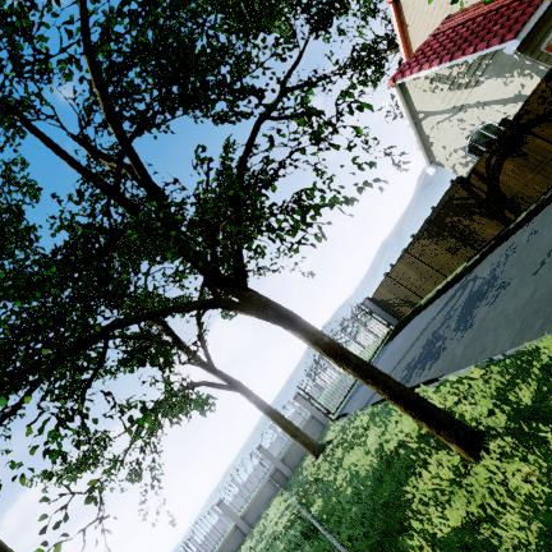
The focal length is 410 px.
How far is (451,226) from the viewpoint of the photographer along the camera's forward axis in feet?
56.5

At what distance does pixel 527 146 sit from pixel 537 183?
1.41 meters

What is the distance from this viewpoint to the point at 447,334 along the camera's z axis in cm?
1307

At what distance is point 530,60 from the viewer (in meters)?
14.0

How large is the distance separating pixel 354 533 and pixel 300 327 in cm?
440

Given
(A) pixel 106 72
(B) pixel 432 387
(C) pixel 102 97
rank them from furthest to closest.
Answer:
(B) pixel 432 387
(A) pixel 106 72
(C) pixel 102 97

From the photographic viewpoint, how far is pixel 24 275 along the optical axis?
4.37 meters

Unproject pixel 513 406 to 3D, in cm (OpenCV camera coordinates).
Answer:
(324, 179, 610)

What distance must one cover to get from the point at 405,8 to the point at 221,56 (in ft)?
60.2

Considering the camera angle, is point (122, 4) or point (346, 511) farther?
point (346, 511)

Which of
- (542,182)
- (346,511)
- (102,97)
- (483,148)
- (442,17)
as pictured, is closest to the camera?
(102,97)

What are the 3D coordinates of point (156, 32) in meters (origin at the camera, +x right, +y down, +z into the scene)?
(-1.74, -3.52, 5.60)

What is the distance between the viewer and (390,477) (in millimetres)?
8604

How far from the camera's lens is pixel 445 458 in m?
6.89

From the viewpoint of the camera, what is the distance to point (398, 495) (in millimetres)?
7333

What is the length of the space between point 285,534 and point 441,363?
22.9 ft

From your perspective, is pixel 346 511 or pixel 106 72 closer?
pixel 106 72

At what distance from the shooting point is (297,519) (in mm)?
13239

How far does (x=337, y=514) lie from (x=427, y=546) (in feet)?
17.3

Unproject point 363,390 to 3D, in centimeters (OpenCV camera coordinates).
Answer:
(418, 556, 2091)

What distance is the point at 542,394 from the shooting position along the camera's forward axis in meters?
5.94

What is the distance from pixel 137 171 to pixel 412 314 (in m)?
19.0

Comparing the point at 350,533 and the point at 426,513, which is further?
the point at 350,533
